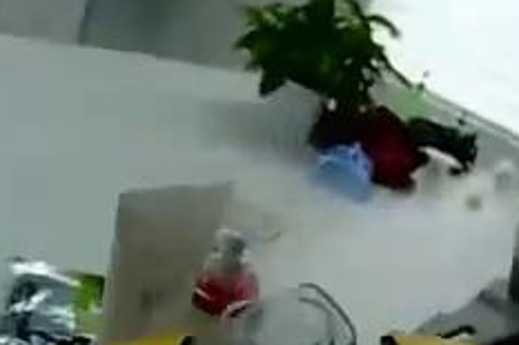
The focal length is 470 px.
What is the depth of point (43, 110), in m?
0.67
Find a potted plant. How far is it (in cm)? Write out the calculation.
Position in the image: (319, 45)
Edges: (270, 5), (371, 102)
Apparent span = sqrt((371 - 270)^2 + (102 - 5)^2) = 140 px
Actual span: about 31.8 cm
Distance = focal length * actual span / apparent span = 470 * 31.8 / 140 = 106.8 cm
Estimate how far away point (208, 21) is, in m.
2.85
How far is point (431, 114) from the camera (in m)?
1.64
